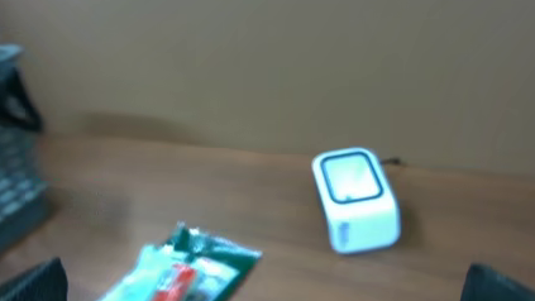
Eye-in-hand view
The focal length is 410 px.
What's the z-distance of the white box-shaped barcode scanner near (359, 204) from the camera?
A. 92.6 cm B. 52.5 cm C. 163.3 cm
B
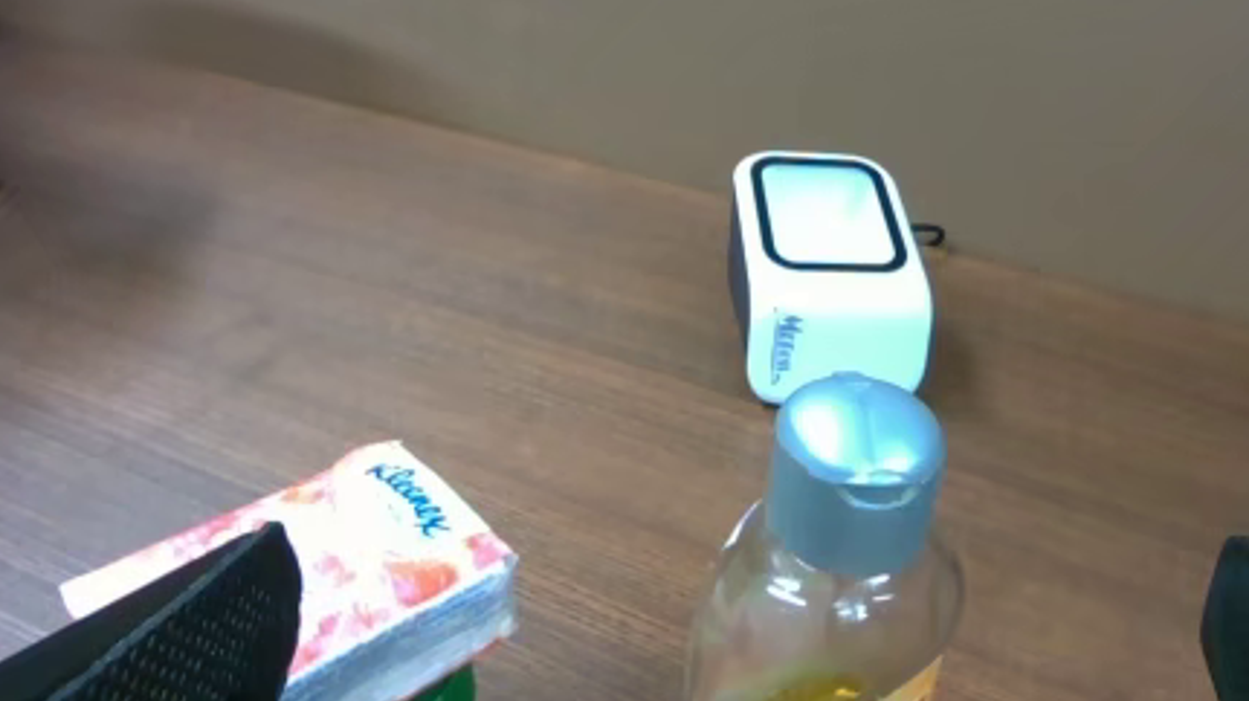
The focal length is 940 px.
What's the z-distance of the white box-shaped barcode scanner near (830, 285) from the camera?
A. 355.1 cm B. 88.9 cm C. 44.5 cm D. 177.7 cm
C
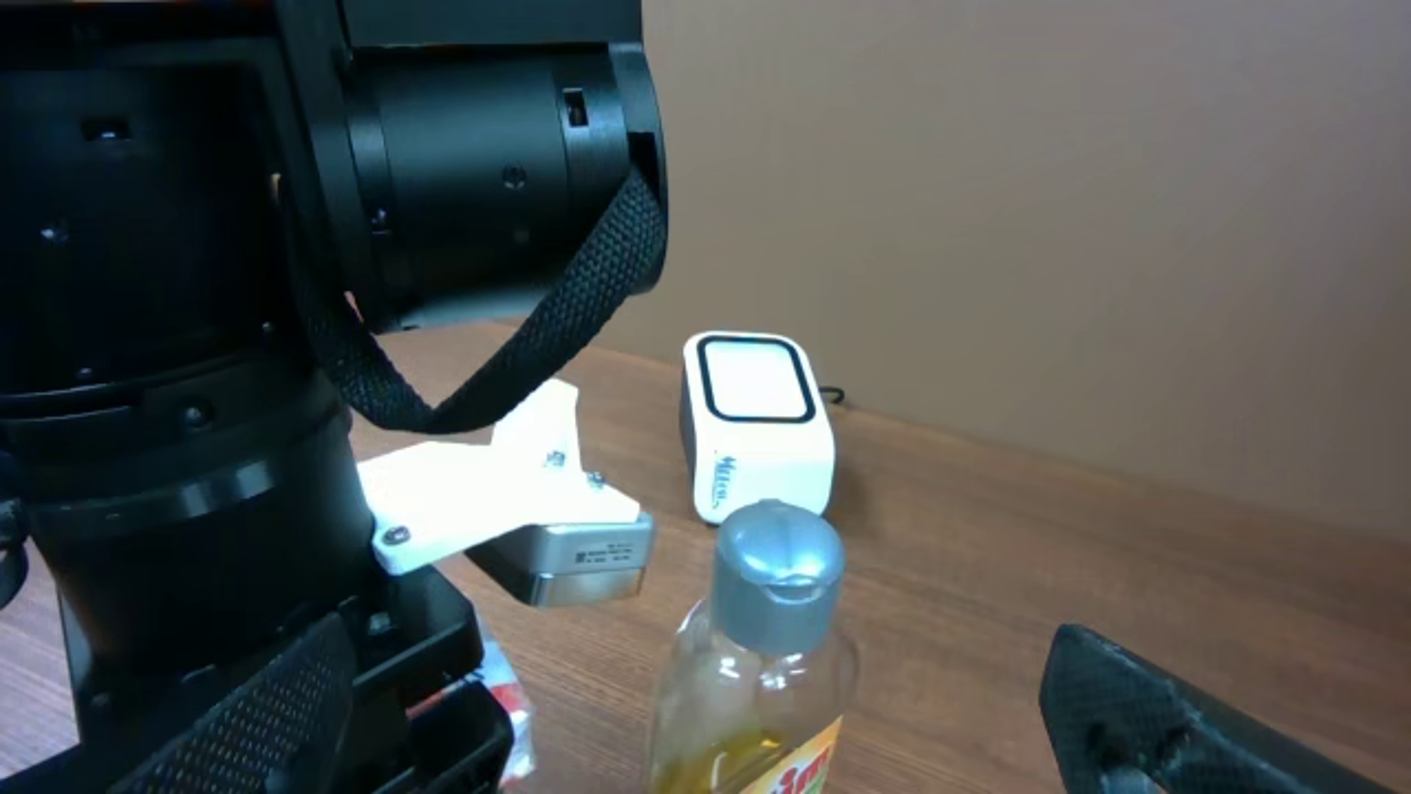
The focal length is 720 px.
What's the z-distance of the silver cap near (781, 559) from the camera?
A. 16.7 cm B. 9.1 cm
A
